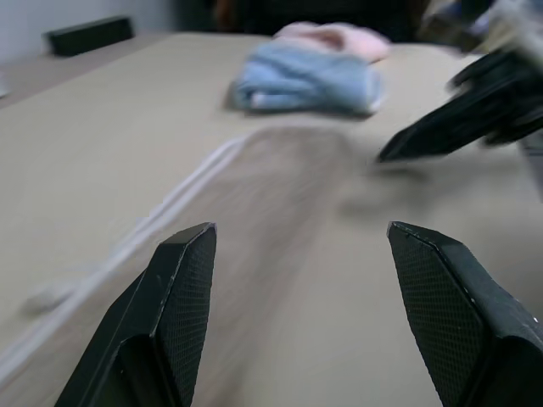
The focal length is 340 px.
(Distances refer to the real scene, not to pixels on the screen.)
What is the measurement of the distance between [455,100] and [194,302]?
0.645ft

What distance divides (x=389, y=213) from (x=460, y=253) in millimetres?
161

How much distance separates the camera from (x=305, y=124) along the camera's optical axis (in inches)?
13.56

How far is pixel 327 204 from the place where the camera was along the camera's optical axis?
23.7 cm

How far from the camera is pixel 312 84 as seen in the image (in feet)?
1.18

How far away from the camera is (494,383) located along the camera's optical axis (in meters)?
0.06

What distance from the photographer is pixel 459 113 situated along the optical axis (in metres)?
0.19

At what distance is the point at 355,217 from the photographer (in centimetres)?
22.6

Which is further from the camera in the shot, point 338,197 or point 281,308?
point 338,197

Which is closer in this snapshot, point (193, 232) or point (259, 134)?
point (193, 232)

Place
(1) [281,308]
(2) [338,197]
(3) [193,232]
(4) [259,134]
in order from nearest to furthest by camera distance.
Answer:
(3) [193,232], (1) [281,308], (2) [338,197], (4) [259,134]

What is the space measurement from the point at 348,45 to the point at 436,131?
0.31 metres

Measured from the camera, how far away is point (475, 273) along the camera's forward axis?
6.7 cm

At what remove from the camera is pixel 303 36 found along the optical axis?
512mm

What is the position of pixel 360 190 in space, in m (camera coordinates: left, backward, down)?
(-0.066, -0.250, -0.011)

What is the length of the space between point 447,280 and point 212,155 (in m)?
0.25

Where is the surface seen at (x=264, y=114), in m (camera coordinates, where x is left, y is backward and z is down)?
(0.008, -0.367, -0.098)

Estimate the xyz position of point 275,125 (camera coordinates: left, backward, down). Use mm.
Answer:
(-4, -345, -81)

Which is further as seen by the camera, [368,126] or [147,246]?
[368,126]

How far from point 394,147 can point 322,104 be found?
0.565 feet

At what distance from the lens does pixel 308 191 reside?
0.25 metres

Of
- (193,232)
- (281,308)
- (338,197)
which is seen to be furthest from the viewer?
(338,197)
